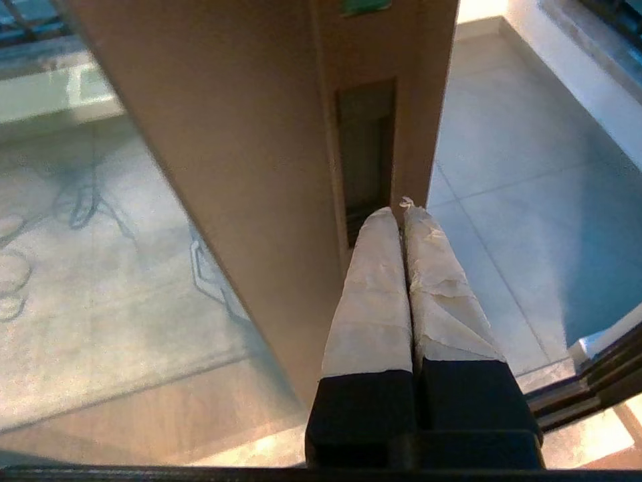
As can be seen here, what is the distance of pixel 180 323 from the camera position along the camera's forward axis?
1.293 metres

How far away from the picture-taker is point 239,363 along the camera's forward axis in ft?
3.994

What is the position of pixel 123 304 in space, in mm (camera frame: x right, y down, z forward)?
(-582, 190, 1335)

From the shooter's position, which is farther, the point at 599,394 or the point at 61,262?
the point at 61,262

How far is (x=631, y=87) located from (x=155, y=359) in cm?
169.0

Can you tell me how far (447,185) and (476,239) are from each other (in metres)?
0.233

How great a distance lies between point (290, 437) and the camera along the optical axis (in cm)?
110.7

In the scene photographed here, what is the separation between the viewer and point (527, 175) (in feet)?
4.880

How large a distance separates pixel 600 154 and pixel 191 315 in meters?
1.510

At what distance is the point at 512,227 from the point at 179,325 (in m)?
1.078

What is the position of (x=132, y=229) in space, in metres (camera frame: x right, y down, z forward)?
(-0.612, -0.035, 1.473)

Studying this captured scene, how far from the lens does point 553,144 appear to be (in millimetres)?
1551

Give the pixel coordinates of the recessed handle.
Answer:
(365,154)

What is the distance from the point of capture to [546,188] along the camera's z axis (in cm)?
145.0

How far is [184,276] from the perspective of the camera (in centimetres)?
137.1

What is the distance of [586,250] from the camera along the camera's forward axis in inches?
51.70

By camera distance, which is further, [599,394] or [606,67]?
[606,67]
